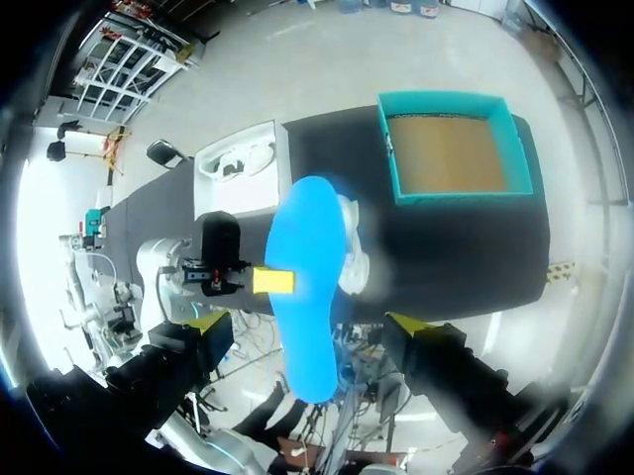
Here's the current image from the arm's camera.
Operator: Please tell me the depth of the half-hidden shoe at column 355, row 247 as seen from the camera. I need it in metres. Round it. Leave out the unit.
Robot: 0.53
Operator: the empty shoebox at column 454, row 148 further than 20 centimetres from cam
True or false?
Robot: True
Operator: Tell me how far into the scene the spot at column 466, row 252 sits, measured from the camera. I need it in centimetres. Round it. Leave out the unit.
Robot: 50
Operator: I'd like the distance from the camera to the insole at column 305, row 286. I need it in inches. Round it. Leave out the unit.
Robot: 8
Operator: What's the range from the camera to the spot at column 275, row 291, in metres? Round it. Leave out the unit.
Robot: 0.20
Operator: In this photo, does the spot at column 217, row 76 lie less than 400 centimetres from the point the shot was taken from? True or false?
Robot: True
